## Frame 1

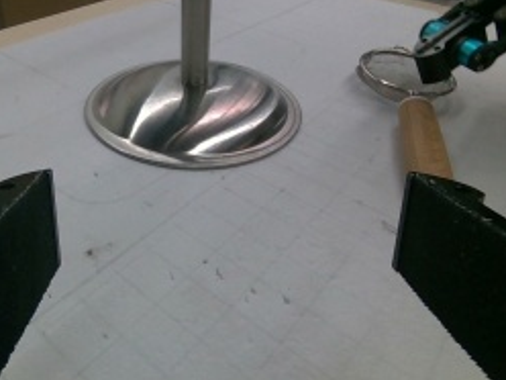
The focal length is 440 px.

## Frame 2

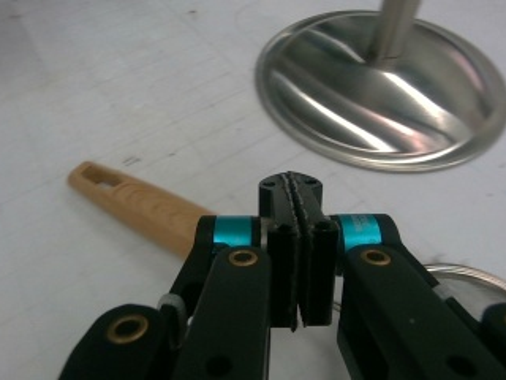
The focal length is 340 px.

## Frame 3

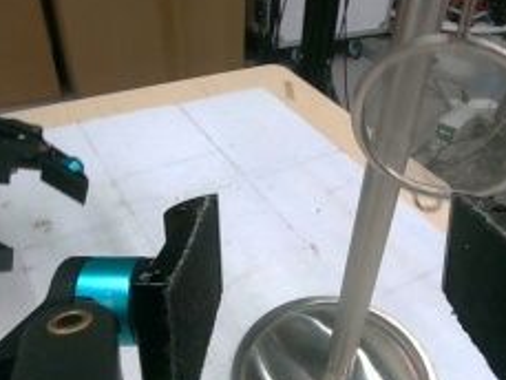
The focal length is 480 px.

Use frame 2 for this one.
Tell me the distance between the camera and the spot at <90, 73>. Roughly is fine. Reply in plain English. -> Depth: 9 in.
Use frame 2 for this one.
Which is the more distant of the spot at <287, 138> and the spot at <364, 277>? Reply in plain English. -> The more distant is the spot at <287, 138>.
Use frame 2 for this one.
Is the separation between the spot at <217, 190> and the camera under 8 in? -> yes
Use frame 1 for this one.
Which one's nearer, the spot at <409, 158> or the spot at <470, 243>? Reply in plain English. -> I'd say the spot at <470, 243>.
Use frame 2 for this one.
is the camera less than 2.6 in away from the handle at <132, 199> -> no
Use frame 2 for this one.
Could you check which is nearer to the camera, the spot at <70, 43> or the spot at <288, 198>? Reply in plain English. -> The spot at <288, 198>, by the look of it.
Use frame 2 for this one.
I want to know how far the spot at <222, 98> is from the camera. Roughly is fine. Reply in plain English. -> 8 in or so.
